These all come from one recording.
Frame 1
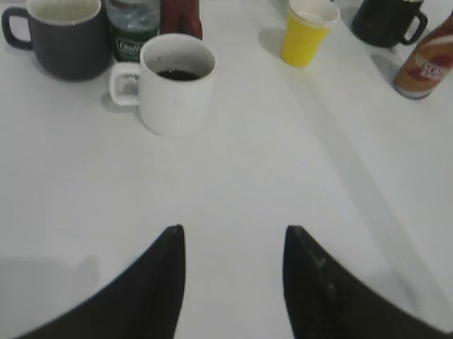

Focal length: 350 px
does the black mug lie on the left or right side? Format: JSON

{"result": "left"}

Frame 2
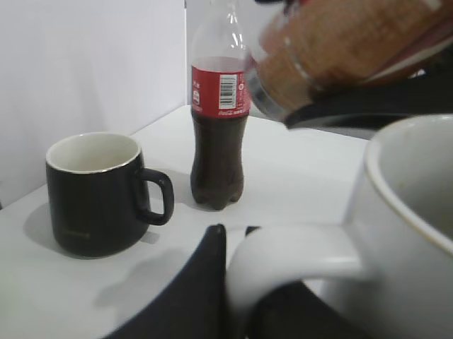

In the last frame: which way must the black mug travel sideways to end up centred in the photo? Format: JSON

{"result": "right"}

